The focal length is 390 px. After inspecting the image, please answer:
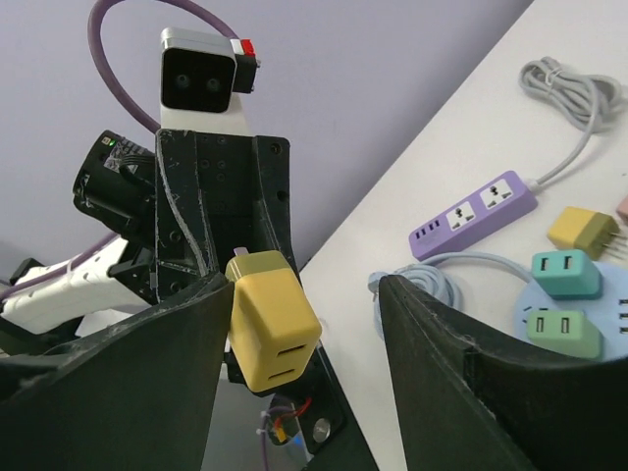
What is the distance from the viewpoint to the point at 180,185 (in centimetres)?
20.3

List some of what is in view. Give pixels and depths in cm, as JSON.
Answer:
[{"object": "teal adapter", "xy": [566, 276], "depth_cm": 30.7}]

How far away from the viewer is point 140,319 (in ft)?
0.30

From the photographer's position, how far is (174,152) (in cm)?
20.9

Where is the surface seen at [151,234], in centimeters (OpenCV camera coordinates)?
(-13.4, 0.1, 32.2)

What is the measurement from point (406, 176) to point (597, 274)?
15.29 inches

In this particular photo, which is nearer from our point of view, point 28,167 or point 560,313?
point 560,313

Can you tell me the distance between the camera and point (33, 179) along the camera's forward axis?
2.014ft

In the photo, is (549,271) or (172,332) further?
(549,271)

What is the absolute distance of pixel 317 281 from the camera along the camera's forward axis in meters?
0.70

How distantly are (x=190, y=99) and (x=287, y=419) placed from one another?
478mm

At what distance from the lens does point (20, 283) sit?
16.66 inches

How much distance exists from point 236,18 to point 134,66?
17.6 cm

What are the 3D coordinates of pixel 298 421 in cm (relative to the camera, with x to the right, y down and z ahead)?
(-1.8, 26.4, 53.7)

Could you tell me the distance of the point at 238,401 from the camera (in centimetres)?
68.1

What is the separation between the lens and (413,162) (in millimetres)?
680

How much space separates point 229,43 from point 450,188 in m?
0.43

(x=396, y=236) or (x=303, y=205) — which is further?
(x=303, y=205)
